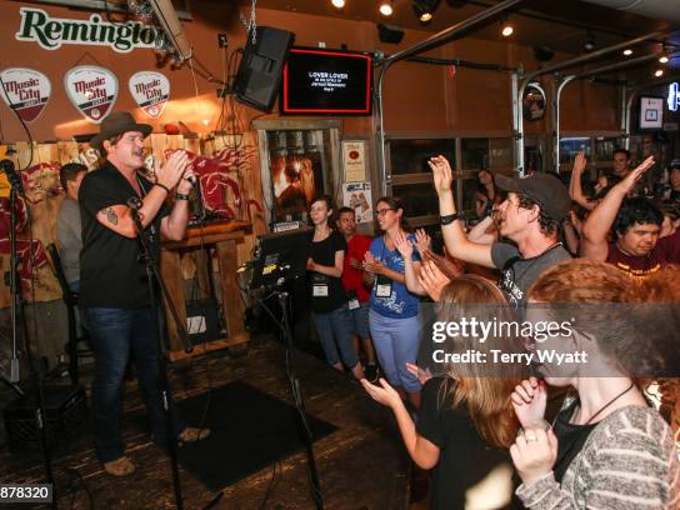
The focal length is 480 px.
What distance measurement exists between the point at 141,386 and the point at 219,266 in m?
2.00

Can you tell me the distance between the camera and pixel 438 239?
6519 mm

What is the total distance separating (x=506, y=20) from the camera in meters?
6.48

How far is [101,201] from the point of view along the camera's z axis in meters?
2.46

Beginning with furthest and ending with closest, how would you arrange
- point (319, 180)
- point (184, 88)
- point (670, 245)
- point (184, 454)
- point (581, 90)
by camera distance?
point (581, 90) → point (319, 180) → point (184, 88) → point (184, 454) → point (670, 245)

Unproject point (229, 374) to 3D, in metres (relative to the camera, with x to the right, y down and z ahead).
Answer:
(-0.98, 1.06, 4.26)

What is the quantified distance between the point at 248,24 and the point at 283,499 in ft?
14.8

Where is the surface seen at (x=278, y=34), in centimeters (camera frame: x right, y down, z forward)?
(-59, -211, 459)

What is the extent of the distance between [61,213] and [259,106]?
204 cm

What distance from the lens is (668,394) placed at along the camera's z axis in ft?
4.16

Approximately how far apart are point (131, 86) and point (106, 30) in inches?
20.4

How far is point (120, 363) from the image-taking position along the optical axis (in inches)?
103

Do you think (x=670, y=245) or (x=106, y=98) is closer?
(x=670, y=245)

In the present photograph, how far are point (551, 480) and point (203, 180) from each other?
4.61 metres

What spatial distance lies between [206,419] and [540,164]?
743 centimetres

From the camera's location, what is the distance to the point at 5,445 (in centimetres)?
322

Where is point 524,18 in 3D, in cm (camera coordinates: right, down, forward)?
(250, -321, 645)

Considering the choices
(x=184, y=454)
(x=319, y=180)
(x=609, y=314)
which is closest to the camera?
(x=609, y=314)

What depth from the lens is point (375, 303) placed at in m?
3.42

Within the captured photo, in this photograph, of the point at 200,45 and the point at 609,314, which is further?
the point at 200,45

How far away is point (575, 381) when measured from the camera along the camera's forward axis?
3.72ft

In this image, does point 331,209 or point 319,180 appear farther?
point 319,180

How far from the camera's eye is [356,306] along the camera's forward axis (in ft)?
13.9
